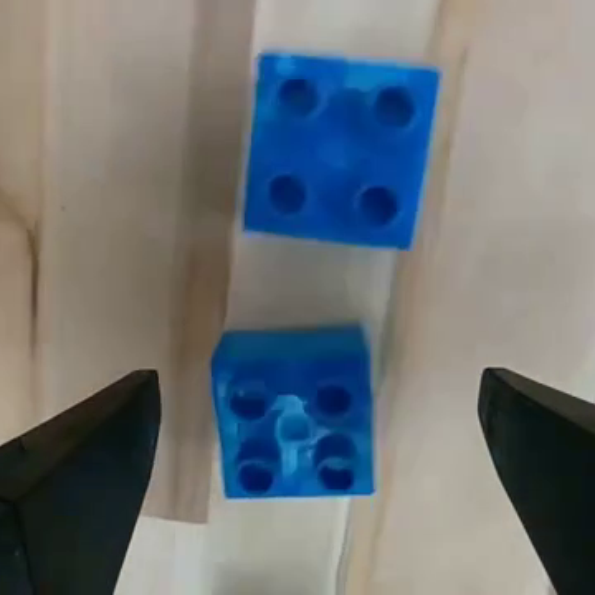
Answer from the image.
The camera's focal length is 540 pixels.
Depth of the tiny blue brick at [291, 374] from the viewer? Round it. Reply in plain English.
Around 10cm.
Planning a pinch grasp: is the blue block at [342, 109] narrower than the 1.5cm finger gap?
no
Measure the blue block at [342, 109] to the tiny blue brick at [291, 374], straight line. Round it. Reply in plain English.
Best guess: 5cm.
